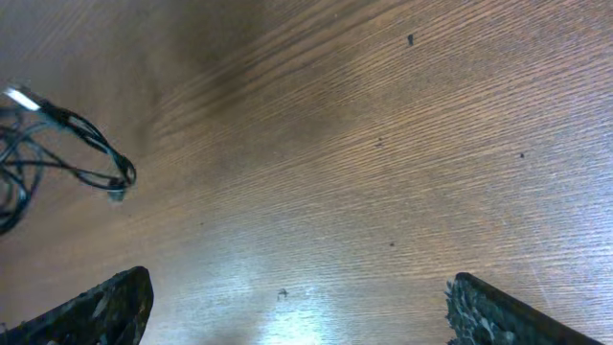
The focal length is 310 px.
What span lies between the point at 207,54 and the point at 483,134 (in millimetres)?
230

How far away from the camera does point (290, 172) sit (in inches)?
10.21

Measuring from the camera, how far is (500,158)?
0.19 m

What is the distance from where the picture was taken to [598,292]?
17.8cm

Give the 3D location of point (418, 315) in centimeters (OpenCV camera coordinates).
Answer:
(8.6, 10.8, 23.1)

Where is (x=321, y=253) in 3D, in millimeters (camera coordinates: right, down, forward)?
(15, 69, 261)

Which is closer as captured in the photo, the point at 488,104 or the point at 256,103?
the point at 488,104

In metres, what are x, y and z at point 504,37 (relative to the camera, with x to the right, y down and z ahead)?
(0.114, -0.076, 0.175)

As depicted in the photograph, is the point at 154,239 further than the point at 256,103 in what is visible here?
Yes

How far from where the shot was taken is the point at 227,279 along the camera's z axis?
1.050 feet

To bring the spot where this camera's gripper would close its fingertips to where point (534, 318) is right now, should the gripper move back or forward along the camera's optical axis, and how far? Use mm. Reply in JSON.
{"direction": "back", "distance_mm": 30}

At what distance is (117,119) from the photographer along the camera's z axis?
35.5 cm

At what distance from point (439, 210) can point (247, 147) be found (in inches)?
6.42

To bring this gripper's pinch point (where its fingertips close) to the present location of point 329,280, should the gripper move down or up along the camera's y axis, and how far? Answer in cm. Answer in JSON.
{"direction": "down", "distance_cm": 5.7}

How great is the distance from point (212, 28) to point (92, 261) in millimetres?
383

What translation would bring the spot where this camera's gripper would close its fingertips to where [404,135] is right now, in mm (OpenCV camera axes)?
(69, -59, 117)

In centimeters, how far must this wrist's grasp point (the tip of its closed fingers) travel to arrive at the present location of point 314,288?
18.9

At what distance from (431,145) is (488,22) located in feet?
0.25

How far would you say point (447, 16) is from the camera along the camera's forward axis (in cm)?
18.6

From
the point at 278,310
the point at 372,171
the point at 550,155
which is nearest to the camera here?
the point at 550,155

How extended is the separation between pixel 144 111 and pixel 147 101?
0.042 ft

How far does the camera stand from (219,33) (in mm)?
266

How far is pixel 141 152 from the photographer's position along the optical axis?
34.6cm

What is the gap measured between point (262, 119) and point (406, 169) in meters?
0.12

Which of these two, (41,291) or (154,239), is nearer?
(154,239)

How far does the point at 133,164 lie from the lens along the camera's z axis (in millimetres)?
356

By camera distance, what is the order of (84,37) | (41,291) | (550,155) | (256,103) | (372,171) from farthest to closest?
(41,291) → (84,37) → (256,103) → (372,171) → (550,155)
